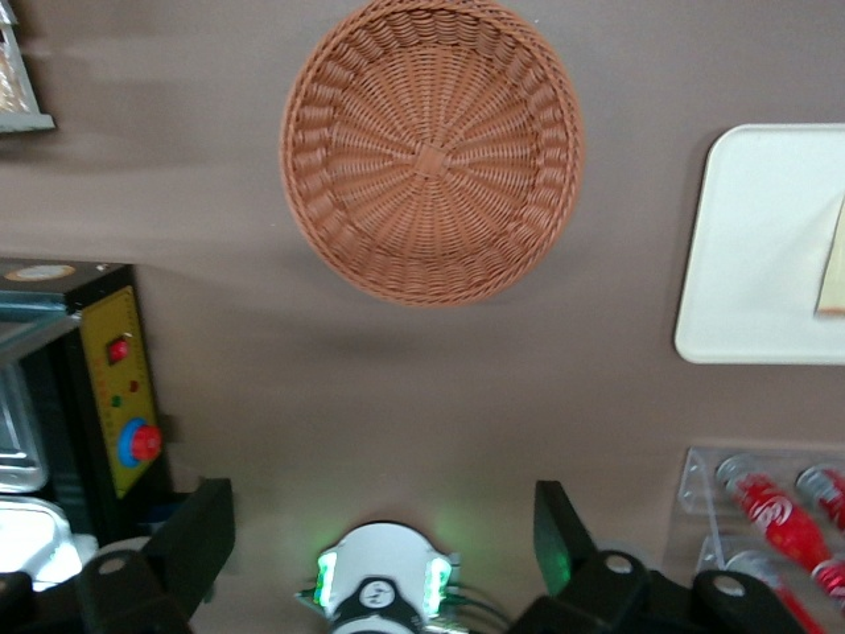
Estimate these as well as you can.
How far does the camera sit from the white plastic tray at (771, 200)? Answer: roughly 54.5 centimeters
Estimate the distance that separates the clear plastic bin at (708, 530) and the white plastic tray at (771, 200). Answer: roughly 45.2 centimeters
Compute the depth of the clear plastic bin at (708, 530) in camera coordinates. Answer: roughly 71.0 centimeters
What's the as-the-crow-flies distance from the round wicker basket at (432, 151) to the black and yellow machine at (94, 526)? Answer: roughly 54.7 centimeters
